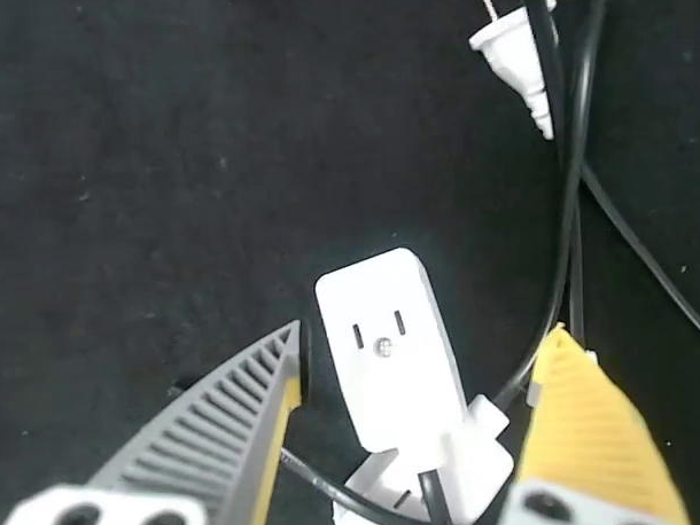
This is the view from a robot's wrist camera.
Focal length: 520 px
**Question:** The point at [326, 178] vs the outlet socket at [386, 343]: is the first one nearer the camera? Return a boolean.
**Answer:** False

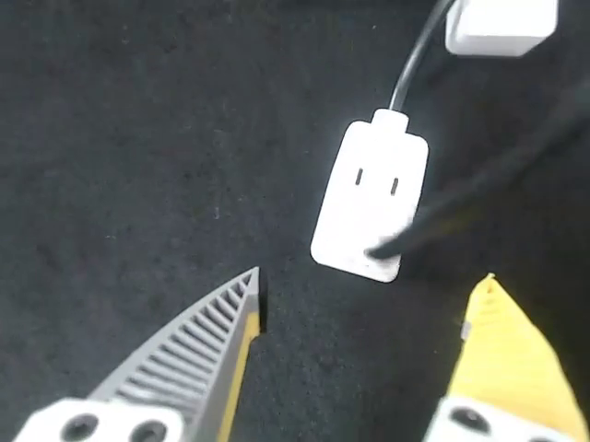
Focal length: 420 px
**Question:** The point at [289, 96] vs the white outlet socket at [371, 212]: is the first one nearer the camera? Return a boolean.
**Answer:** False

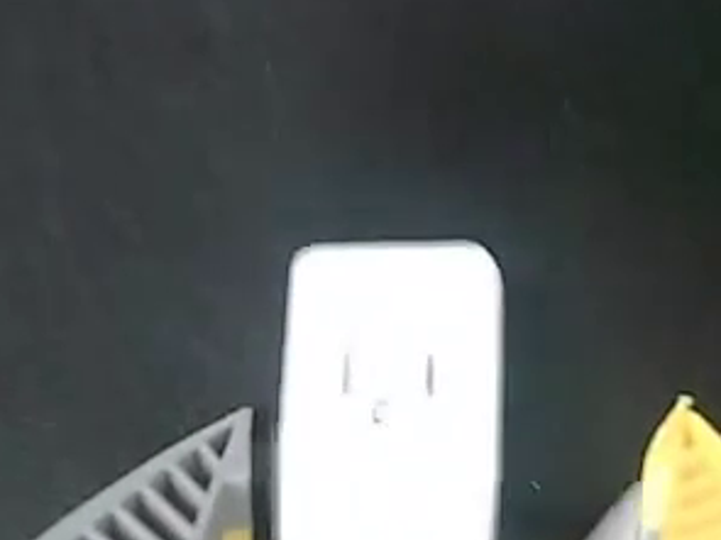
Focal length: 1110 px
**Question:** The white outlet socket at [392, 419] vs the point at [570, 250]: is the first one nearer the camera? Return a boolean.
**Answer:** True

